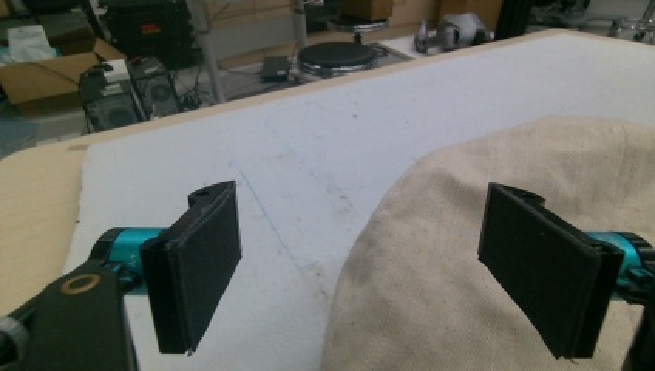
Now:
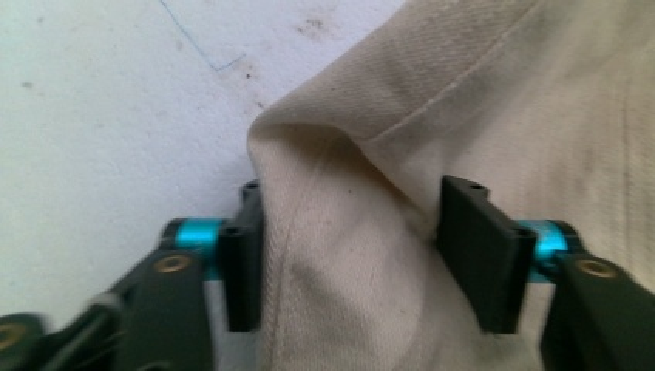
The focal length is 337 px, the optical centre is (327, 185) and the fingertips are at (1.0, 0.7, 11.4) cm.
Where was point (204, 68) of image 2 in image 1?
[292, 267]
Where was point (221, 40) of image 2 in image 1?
[304, 252]
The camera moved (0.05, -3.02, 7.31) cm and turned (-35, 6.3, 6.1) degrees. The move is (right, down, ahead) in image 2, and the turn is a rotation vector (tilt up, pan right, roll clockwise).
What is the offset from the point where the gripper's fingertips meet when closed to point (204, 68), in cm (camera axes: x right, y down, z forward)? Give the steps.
Match in image 1: (292, 267)
Lens distortion: small
With the camera's turn undone = (292, 267) rotated by (35, -6.3, -6.1) degrees = (248, 59)
Disparity in x = 248 - 204 = 44 px
Pixels from centre = 248 - 327 = -79 px
Depth = (focal length · move right - pixels from centre · move ahead) / disparity = (337 · 0.05 - (-79) · 7.31) / 44 = (16.85 - (-577.49)) / 44 = 594.34 / 44 = 13.5 cm
Right of the camera = (x - centre x) · depth / focal length = (204 - 327) · 13.5 / 337 = -4.9 cm
Down from the camera = (y - centre y) · depth / focal length = (68 - 185) · 13.5 / 337 = -4.7 cm
Offset = (right, down, depth) - fingertips = (-4.9, -4.7, 13.5) - (1.0, 0.7, 11.4) = (-5.9, -5.4, 2.1) cm
Between the fingers? no
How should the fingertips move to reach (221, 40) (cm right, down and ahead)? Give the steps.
Match in image 1: (304, 252)
Lens distortion: small
With the camera's turn undone = (304, 252) rotated by (35, -6.3, -6.1) degrees = (258, 41)
Disparity in x = 258 - 221 = 37 px
Pixels from centre = 258 - 327 = -69 px
Depth = (focal length · move right - pixels from centre · move ahead) / disparity = (337 · 0.05 - (-69) · 7.31) / 37 = (16.85 - (-504.39)) / 37 = 521.24 / 37 = 14.1 cm
Right of the camera = (x - centre x) · depth / focal length = (221 - 327) · 14.1 / 337 = -4.4 cm
Down from the camera = (y - centre y) · depth / focal length = (40 - 185) · 14.1 / 337 = -6.1 cm
Offset = (right, down, depth) - fingertips = (-4.4, -6.1, 14.1) - (1.0, 0.7, 11.4) = (-5.4, -6.8, 2.7) cm
Between the fingers? no
